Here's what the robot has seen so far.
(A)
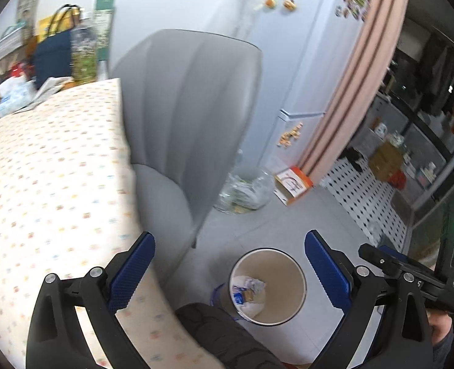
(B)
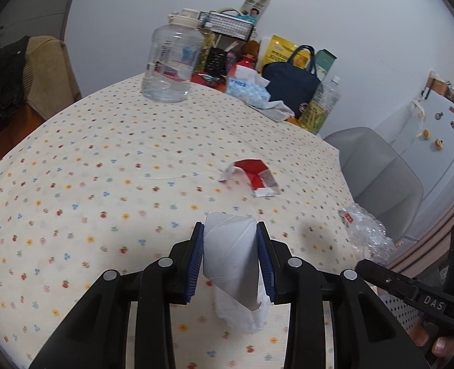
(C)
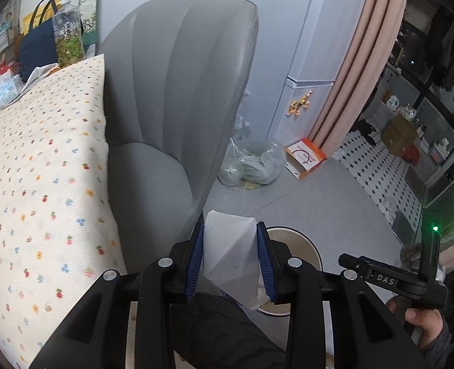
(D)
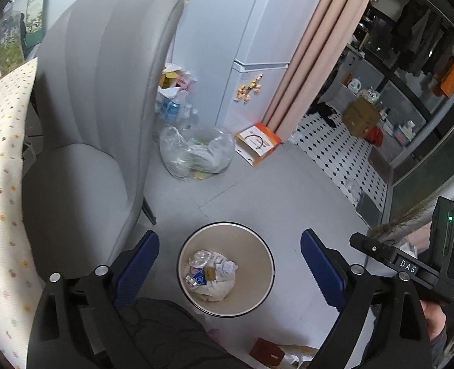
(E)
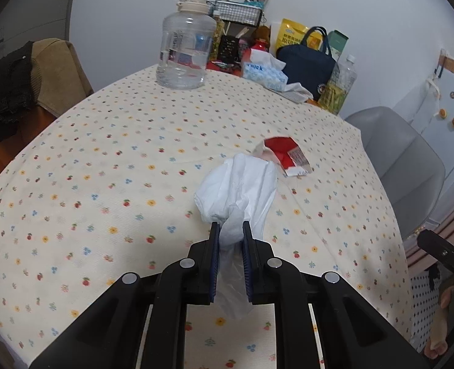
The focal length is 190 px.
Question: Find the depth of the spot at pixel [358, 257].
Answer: 18.2 cm

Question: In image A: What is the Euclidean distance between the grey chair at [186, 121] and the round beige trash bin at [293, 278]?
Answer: 57.5 cm

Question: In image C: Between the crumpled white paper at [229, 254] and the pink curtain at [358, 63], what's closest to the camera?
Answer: the crumpled white paper

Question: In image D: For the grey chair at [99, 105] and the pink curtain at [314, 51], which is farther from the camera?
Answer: the pink curtain

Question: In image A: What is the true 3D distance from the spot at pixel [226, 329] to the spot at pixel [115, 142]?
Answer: 38.0 cm

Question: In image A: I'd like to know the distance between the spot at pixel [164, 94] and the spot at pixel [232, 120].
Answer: 25.7 cm

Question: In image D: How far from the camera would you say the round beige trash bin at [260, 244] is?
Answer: 47.6 cm

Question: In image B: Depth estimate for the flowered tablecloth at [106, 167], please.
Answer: 20.9 cm

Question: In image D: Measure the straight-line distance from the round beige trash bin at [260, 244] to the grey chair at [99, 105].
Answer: 54.5 cm

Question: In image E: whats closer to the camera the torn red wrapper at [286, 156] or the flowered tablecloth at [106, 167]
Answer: the flowered tablecloth

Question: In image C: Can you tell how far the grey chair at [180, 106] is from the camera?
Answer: 42.1 cm

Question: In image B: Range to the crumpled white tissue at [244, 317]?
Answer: 13.9 cm

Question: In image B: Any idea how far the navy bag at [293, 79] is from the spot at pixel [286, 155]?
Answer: 37.2 cm

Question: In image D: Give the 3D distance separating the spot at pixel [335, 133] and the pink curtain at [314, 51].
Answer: 124.0 cm

